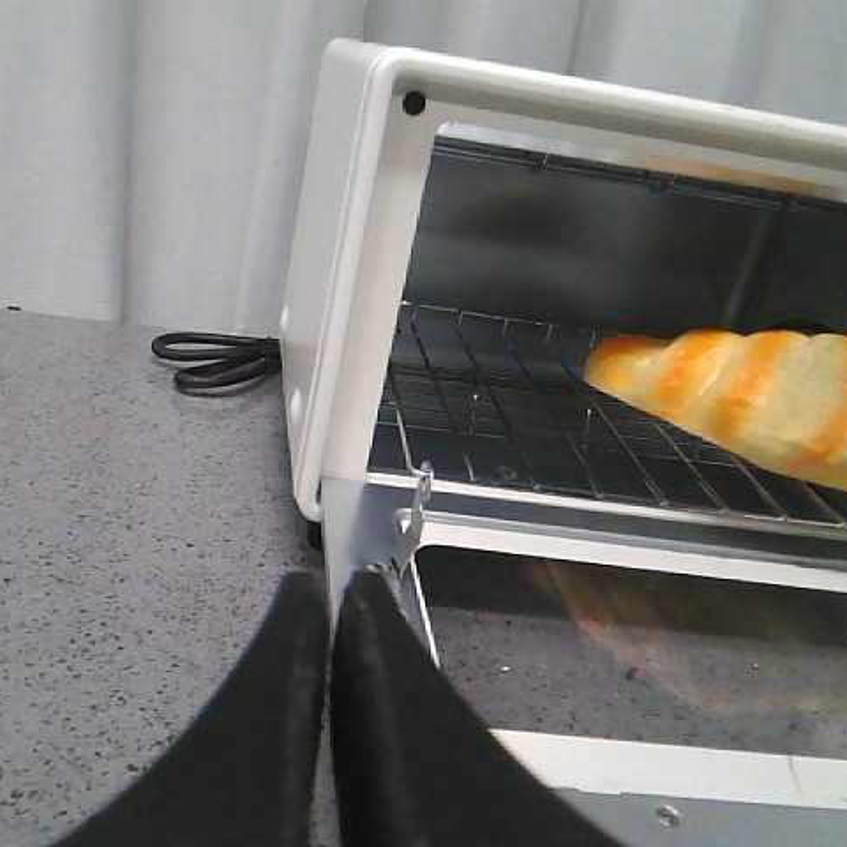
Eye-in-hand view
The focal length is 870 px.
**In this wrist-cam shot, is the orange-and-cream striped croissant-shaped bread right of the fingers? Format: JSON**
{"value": true}

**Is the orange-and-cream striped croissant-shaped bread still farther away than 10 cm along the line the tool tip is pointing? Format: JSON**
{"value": true}

